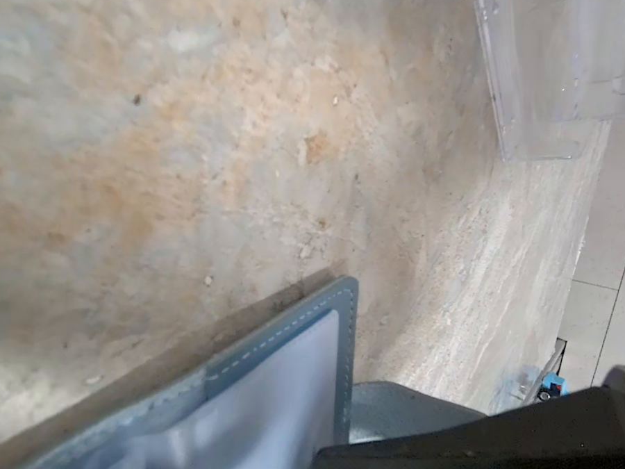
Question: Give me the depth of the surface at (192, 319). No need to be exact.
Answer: About 9 centimetres

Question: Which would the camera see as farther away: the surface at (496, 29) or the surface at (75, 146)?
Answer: The surface at (496, 29)

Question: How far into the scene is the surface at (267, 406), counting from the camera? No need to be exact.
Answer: About 11 centimetres

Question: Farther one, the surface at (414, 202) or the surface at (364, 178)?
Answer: The surface at (414, 202)

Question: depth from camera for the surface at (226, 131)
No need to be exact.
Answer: About 9 centimetres

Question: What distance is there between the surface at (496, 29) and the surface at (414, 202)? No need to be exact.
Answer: About 7 centimetres

